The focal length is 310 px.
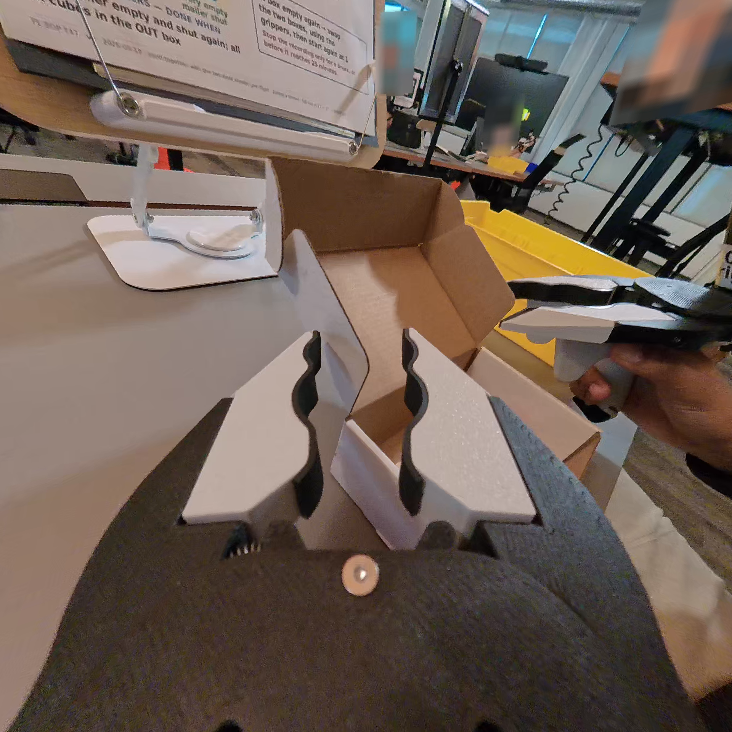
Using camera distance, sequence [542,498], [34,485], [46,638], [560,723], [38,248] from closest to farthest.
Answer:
[560,723]
[542,498]
[46,638]
[34,485]
[38,248]

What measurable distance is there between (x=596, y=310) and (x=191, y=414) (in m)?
0.28

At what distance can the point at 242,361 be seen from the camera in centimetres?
25.1

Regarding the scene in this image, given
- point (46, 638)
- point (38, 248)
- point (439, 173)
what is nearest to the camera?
point (46, 638)

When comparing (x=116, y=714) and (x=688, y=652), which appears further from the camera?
(x=688, y=652)

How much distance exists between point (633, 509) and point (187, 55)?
0.55m

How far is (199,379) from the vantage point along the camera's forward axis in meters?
0.23

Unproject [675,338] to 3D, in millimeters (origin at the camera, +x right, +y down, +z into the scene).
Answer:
(191, -17, 189)

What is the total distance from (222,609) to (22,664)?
0.14 m

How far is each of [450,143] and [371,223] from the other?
5173 millimetres

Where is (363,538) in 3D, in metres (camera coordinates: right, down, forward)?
(-0.001, 0.098, 0.175)

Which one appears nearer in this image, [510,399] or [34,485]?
[34,485]

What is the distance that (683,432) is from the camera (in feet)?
0.78

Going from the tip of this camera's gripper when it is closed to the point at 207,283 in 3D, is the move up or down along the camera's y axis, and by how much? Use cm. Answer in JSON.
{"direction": "up", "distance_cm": 7.0}

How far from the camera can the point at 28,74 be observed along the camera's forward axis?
165 millimetres

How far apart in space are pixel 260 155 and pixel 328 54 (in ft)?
0.38

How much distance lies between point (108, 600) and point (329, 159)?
352 mm

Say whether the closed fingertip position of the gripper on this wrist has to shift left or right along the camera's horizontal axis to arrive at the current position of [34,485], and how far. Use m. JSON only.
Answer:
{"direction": "left", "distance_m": 0.164}

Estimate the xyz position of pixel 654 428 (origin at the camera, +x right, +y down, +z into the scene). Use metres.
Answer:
(0.239, 0.052, 0.255)

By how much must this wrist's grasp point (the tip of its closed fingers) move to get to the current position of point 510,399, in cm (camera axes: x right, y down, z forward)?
(11.8, 4.2, 9.8)

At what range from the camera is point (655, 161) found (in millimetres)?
1263

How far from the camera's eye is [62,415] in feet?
0.59

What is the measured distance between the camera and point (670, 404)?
0.23m

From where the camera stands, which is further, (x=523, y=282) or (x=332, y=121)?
(x=332, y=121)

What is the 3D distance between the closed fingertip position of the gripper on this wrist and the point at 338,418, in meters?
0.10

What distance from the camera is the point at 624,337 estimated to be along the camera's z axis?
0.20m

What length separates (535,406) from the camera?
23.9 cm
